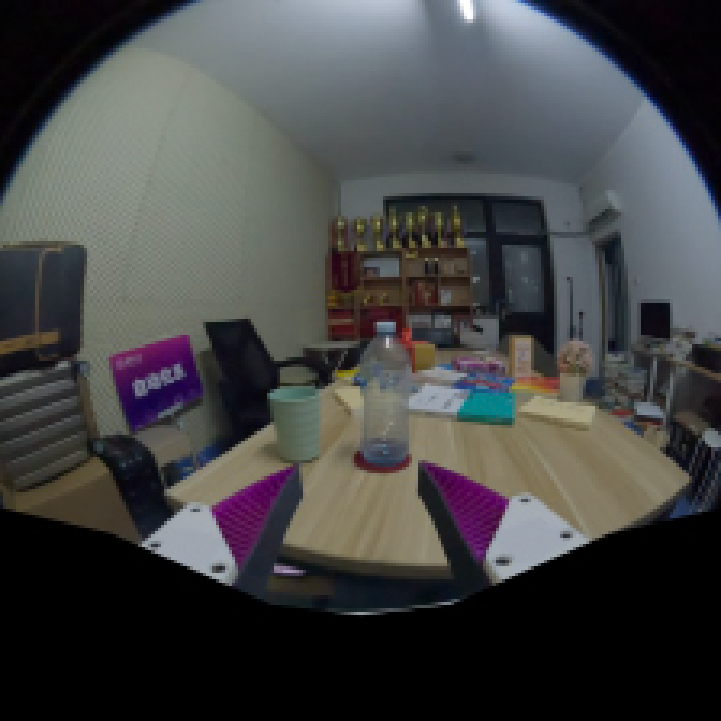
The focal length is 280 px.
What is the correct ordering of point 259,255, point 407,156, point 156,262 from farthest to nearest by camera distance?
point 407,156
point 259,255
point 156,262

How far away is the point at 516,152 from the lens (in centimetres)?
227.8

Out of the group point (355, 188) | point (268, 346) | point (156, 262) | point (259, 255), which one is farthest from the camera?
point (355, 188)

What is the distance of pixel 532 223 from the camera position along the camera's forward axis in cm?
304.8

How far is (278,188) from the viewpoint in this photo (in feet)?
7.454

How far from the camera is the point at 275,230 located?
93.28 inches

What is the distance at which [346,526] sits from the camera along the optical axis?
0.289 metres

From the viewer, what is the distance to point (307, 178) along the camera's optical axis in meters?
2.771

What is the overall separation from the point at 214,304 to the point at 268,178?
1.337 metres

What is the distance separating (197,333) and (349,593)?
1.728m

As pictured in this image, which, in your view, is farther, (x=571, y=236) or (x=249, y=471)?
(x=571, y=236)

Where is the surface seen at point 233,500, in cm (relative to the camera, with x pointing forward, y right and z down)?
(10.2, -5.6, 6.2)

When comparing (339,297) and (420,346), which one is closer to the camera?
(420,346)

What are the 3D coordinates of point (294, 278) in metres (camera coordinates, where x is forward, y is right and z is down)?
(2.836, -0.717, -0.851)

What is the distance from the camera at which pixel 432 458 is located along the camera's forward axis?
44.4cm

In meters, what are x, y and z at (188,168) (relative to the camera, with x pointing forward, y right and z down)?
(1.227, -1.141, -1.245)

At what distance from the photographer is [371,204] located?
11.691 feet

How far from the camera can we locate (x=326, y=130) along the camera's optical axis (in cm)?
216.7

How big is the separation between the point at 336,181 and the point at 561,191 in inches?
135.10

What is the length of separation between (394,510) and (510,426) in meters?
0.362

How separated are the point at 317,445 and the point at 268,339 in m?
2.202

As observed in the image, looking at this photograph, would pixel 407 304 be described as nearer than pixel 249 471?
No

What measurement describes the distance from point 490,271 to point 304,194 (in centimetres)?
254.8
